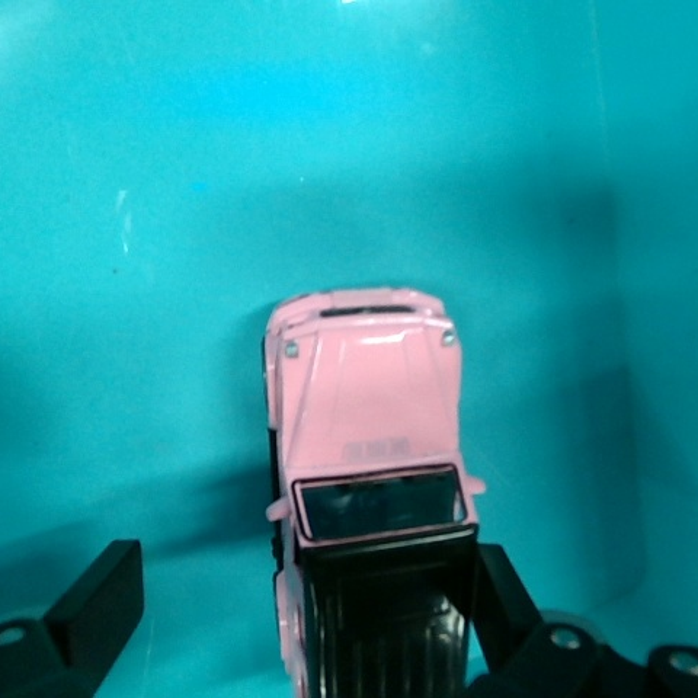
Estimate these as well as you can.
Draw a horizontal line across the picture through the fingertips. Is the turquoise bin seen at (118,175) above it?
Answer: yes
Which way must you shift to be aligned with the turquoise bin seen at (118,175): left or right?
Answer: left
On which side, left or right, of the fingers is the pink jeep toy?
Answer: right
